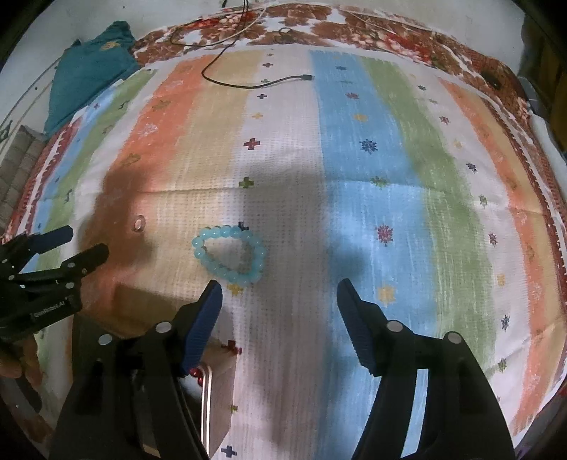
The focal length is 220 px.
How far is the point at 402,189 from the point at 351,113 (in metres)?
0.14

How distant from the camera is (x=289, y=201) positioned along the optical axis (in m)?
0.21

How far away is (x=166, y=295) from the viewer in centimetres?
18.4

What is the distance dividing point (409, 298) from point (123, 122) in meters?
0.52

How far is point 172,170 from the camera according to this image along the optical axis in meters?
0.24

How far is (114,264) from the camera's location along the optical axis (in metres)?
0.19

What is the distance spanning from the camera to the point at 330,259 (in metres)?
0.19

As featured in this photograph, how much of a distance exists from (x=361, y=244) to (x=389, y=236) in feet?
0.10

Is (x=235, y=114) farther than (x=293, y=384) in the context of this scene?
Yes

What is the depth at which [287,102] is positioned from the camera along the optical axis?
0.911ft

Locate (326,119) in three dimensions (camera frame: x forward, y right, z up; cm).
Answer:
(25.9, 5.8, 14.9)

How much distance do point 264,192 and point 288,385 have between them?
7.22 inches

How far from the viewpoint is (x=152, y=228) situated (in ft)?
0.69

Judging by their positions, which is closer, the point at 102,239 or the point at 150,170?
the point at 102,239

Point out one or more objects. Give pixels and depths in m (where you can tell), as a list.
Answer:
- pale blue bead bracelet (229, 255)
- metal box (207, 400): 0.095 m

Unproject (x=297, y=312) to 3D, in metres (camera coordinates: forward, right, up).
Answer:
(0.175, 0.012, -0.068)

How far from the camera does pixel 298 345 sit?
0.16 m

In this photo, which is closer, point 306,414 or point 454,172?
point 306,414
